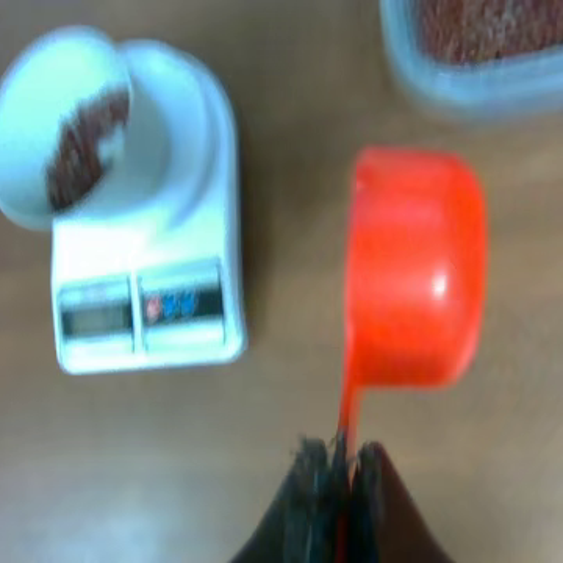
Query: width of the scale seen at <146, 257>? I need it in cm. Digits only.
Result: 14.3
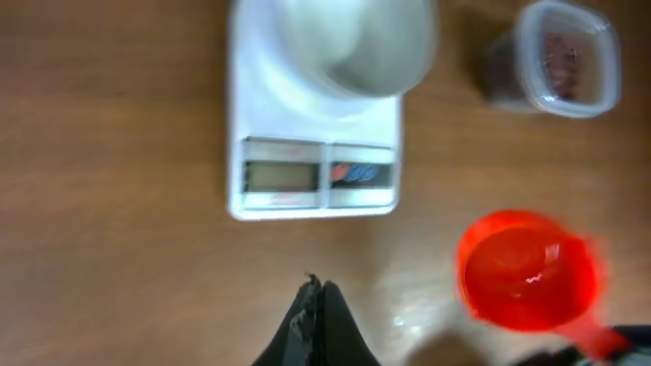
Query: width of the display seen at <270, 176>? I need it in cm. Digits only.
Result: 2.3
